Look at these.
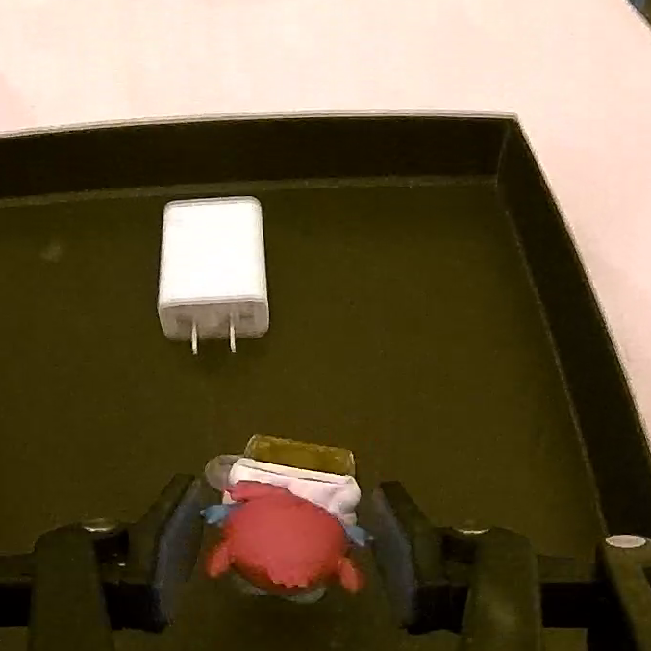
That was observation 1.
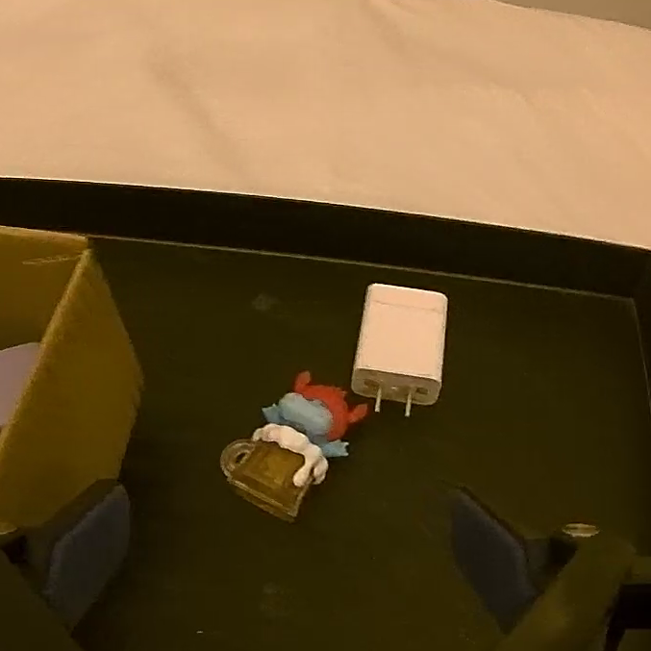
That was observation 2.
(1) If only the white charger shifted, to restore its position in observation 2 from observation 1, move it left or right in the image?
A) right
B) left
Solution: A)
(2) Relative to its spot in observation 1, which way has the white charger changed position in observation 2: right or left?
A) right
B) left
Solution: A)
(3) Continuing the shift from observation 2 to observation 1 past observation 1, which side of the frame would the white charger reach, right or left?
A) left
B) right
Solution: A)
